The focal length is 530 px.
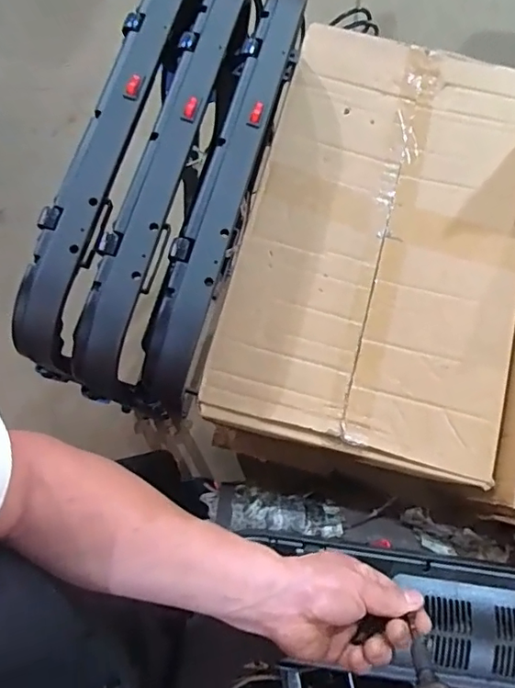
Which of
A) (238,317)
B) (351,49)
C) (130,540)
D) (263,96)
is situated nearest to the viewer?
(130,540)

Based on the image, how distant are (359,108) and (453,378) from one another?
369 millimetres

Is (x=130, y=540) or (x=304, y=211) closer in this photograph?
(x=130, y=540)

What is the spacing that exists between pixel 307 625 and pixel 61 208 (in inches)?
17.18

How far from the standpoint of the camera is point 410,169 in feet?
2.18

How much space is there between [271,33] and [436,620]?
2.042 feet

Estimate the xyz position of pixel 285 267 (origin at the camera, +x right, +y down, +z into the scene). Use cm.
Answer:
(3.4, -9.3, 63.8)

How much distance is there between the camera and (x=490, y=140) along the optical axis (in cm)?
65.6

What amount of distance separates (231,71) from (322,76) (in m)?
0.19

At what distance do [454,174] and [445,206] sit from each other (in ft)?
0.15

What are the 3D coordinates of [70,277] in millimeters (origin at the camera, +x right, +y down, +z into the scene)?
(-182, -65, 516)

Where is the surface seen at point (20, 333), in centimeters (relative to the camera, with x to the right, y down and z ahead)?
(-23.7, -1.1, 53.6)

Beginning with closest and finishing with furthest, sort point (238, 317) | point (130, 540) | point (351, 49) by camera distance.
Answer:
1. point (130, 540)
2. point (238, 317)
3. point (351, 49)

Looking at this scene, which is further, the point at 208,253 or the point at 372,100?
the point at 372,100

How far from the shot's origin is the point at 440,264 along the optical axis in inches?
24.93

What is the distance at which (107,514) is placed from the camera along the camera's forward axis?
17.93 inches

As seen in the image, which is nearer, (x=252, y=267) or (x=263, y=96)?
(x=263, y=96)

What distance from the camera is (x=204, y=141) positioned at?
0.53 m

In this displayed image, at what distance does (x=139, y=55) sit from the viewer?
0.54 metres

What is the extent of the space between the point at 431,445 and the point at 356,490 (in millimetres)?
210

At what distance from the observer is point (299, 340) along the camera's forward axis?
24.55 inches

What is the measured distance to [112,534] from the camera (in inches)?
17.84

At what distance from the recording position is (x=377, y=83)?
0.68 meters
